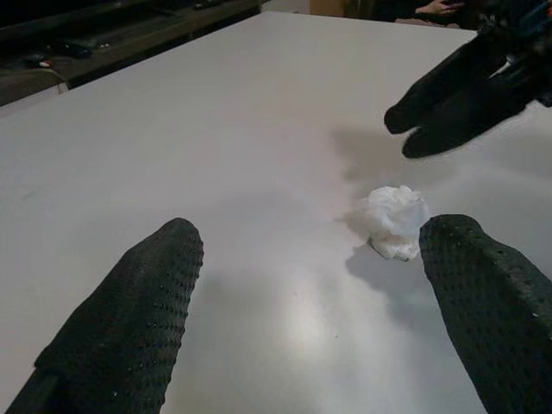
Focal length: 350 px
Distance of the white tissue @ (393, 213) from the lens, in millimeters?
241 millimeters
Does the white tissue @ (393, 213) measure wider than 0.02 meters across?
yes
